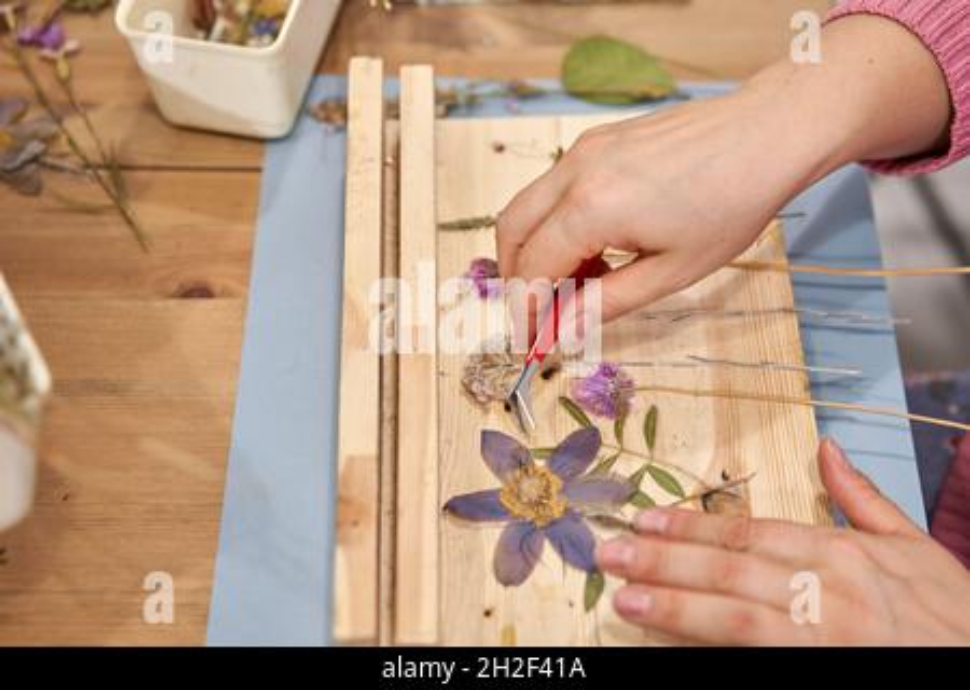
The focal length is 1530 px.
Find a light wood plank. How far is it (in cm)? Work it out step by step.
Pixel: (361, 361)
Edges: (352, 641), (365, 59)
Apparent span = sqrt((365 - 352)^2 + (641 - 59)^2) = 582 px
True span: about 25.4 cm
Depth = focal length * true span / apparent span = 1530 * 25.4 / 582 = 66.8 cm
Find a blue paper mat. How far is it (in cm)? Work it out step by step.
Pixel: (307, 374)
Edges: (236, 419), (882, 290)
Apparent span = sqrt((882 - 236)^2 + (419 - 290)^2) = 659 px
True span: about 30.8 cm
Depth = focal length * true span / apparent span = 1530 * 30.8 / 659 = 71.5 cm
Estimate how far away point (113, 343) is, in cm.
71.5
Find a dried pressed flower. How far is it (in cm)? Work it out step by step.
Pixel: (542, 503)
Edges: (449, 514), (621, 479)
Apparent span = sqrt((621 - 449)^2 + (514 - 479)^2) = 176 px
True span: about 7.6 cm
Depth = focal length * true span / apparent span = 1530 * 7.6 / 176 = 66.1 cm
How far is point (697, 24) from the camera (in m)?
0.84
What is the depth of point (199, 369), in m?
0.71
